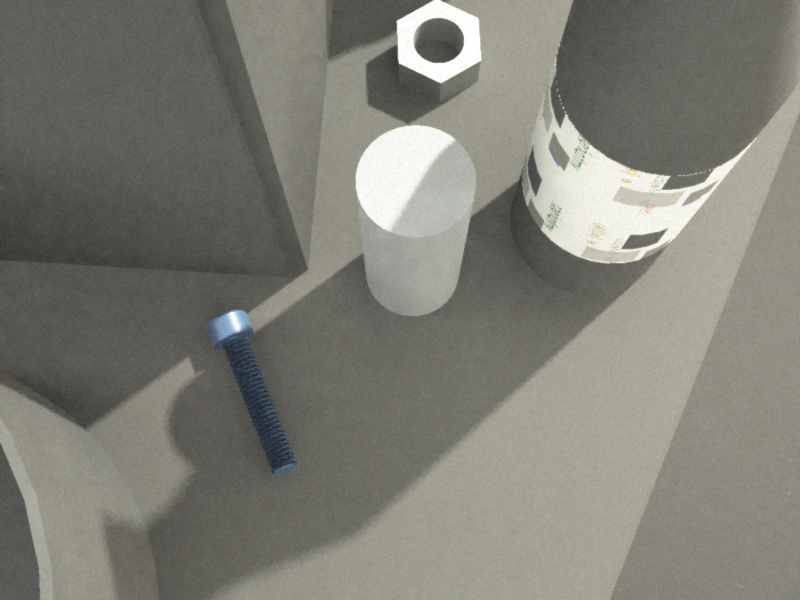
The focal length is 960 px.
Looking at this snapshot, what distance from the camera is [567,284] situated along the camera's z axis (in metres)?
0.361

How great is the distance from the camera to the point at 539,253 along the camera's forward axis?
0.351 metres

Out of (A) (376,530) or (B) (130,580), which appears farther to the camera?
(A) (376,530)

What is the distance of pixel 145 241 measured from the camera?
33.9 cm

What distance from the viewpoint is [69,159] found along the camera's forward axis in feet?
0.894

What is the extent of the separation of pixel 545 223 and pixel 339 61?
0.409 feet

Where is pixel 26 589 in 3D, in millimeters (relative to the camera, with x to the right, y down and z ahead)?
(-130, 101, 335)

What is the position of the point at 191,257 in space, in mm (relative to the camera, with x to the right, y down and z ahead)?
(-76, -16, 353)

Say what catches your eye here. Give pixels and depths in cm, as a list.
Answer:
- bolt [252, 386]: 34.7 cm
- nut [439, 29]: 39.0 cm

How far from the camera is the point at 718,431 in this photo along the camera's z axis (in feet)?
3.877

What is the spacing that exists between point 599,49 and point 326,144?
171 millimetres

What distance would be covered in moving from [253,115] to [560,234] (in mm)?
121

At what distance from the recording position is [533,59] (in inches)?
15.57

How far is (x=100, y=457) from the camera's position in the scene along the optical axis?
33.4 centimetres

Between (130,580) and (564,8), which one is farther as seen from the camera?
(564,8)

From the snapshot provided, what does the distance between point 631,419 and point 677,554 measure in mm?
863

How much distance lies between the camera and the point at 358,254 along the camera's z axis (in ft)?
1.223

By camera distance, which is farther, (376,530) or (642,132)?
(376,530)
